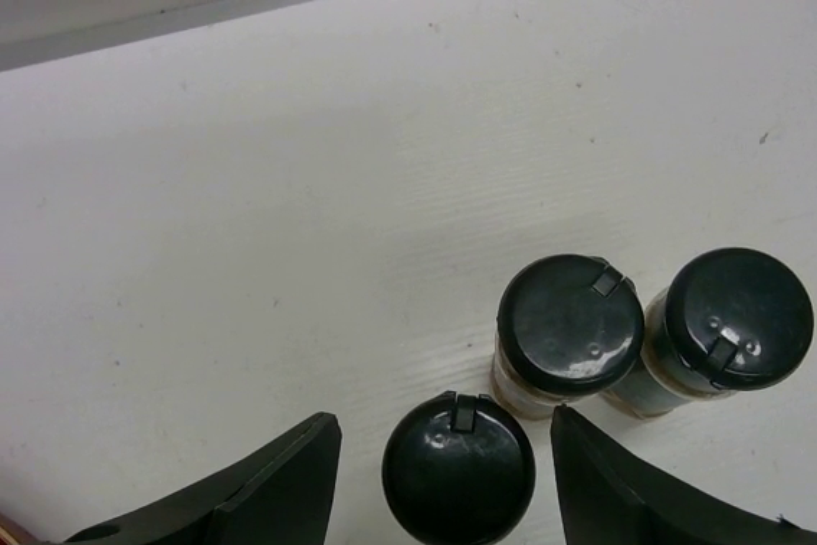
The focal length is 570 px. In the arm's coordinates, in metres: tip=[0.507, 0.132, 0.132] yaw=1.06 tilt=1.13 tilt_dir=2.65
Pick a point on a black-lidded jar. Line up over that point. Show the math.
Black-lidded jar: pixel (570, 312)
Going straight down, the gripper lands at: (444, 423)
Error right in the image ≈ 0.035 m
Error up in the image ≈ 0.030 m
Image right, in the arm's axes = (cos(yaw), sin(yaw)) = (cos(1.06), sin(1.06)) = (0.489, 0.872)
Image up, in the arm's axes = (-sin(yaw), cos(yaw)) = (-0.872, 0.489)
Move = error right × image right + error up × image up = 0.035 × (0.489, 0.872) + 0.030 × (-0.872, 0.489) = (-0.009, 0.045) m
Target = tip + move = (0.507, 0.132) + (-0.009, 0.045) = (0.498, 0.177) m
Length of the move = √((-0.009)² + 0.045²) = 0.046 m
Already lined up (within 0.02 m)? 0.046 ≥ 0.02, so no
